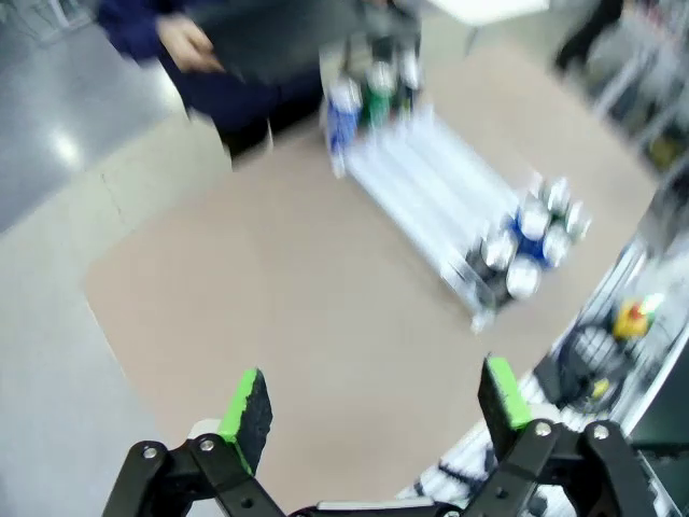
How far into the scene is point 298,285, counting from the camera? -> Seen from the camera, point 298,285 lies at a depth of 59.0 cm.
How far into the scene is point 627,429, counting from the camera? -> Seen from the camera, point 627,429 lies at a depth of 64.9 cm.
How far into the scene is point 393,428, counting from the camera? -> Seen from the camera, point 393,428 lies at a depth of 53.4 cm.
